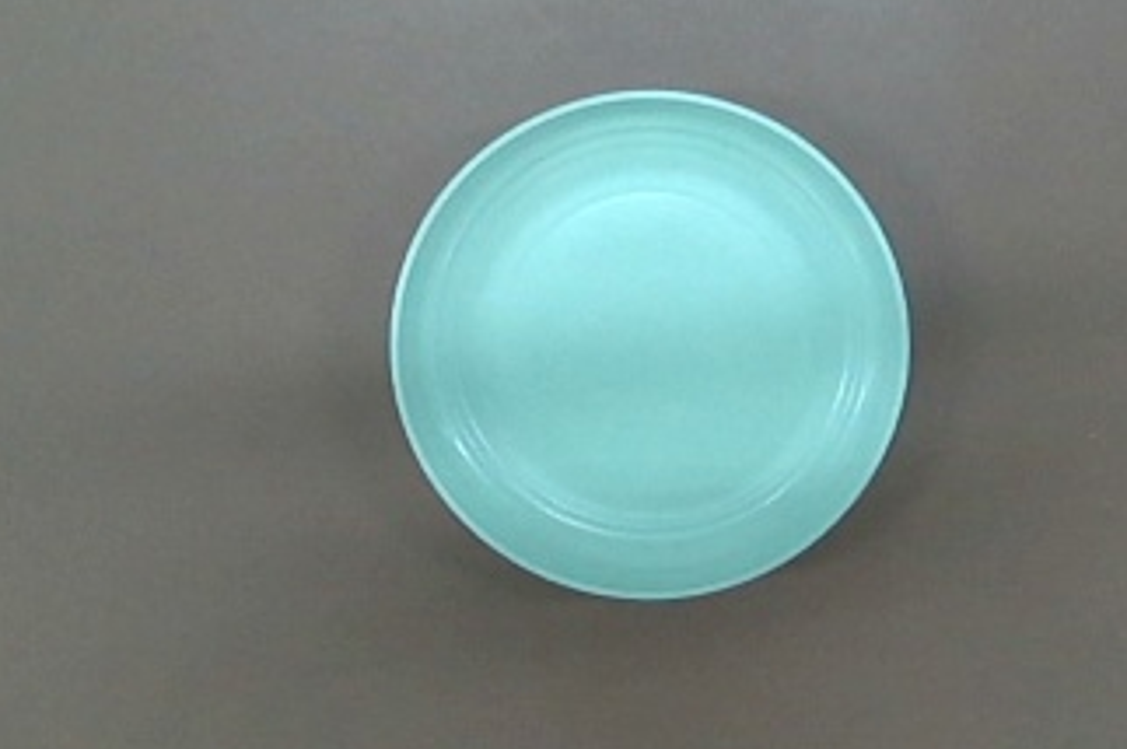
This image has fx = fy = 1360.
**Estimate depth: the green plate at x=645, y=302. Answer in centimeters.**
54.0 cm

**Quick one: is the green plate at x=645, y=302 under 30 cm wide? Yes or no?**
yes

